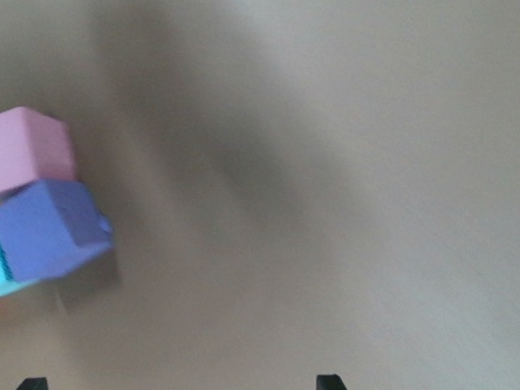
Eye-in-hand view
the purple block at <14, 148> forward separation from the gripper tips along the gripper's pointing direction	20 cm
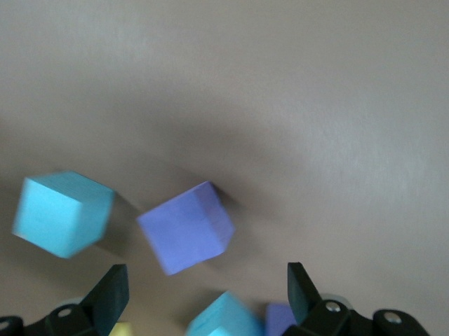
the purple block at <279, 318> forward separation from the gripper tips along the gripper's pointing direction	9 cm
